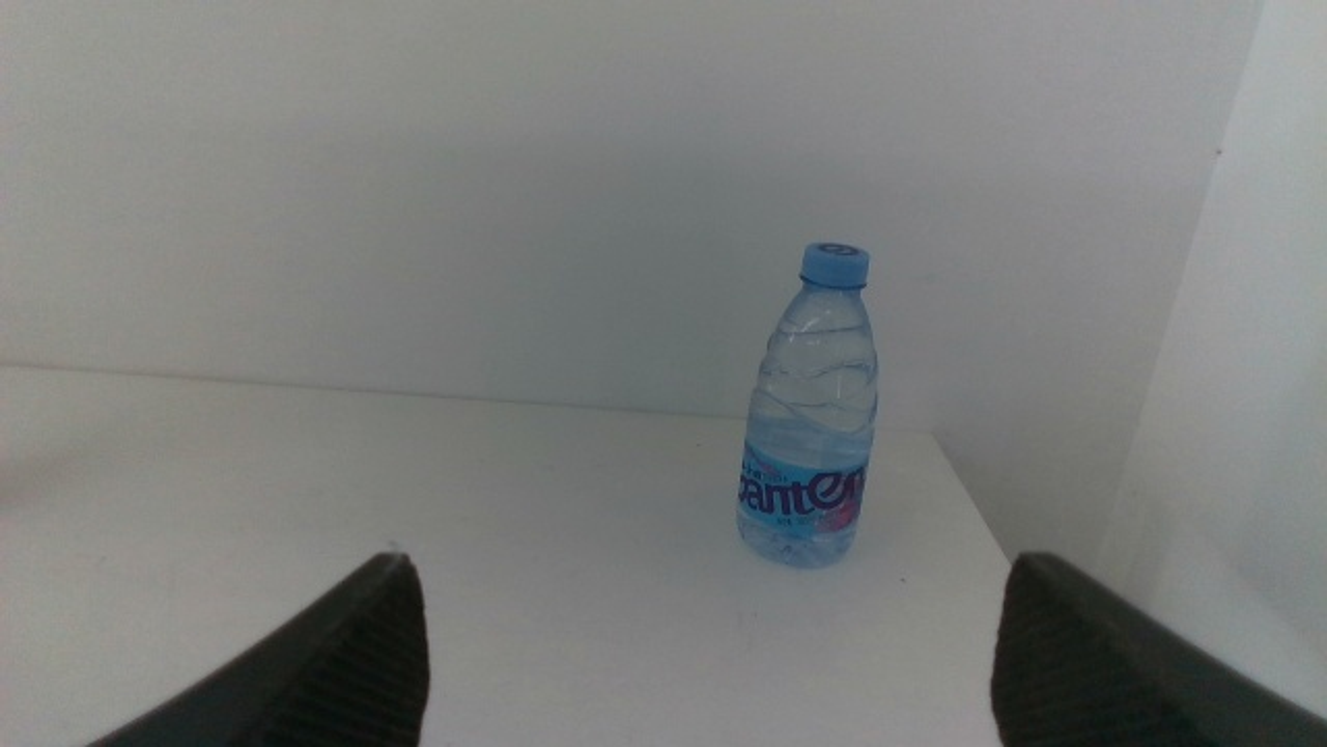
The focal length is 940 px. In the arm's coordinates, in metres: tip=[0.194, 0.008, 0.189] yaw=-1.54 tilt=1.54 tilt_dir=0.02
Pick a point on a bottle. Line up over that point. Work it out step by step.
Bottle: at (813, 395)
Going straight down, the gripper lands: below the image
Error right in the image ≈ 0.075 m
Error up in the image ≈ 0.308 m
Image right, in the arm's axes = (cos(yaw), sin(yaw)) = (cos(-1.54), sin(-1.54)) = (0.031, -1.000)
Image up, in the arm's axes = (-sin(yaw), cos(yaw)) = (1.000, 0.031)
Move = error right * image right + error up * image up = 0.075 * (0.031, -1.000) + 0.308 * (1.000, 0.031) = (0.310, -0.065) m
New position = tip + move = (0.194, 0.008) + (0.310, -0.065) = (0.504, -0.057) m
Distance to move = sqrt(0.310^2 + (-0.065)^2) = 0.317 m
Lined up to begin with (within 0.02 m)? 0.317 >= 0.02, so no
